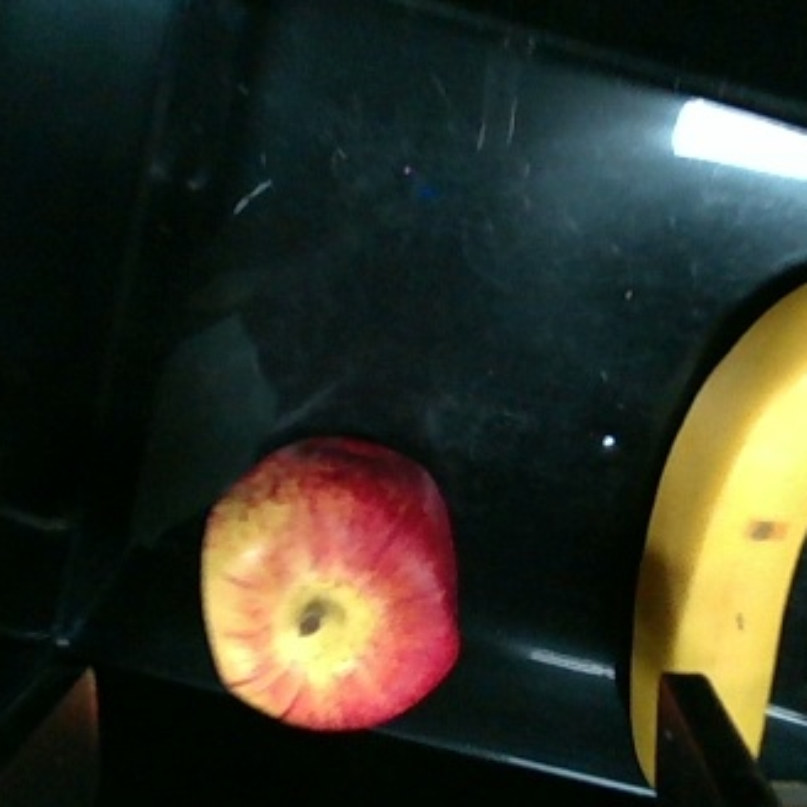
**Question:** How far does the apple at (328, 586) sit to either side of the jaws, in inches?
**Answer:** left by 0.6 inches

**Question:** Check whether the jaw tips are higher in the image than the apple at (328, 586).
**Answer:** no

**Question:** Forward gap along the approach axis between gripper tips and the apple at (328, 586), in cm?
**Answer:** 6.4 centimeters

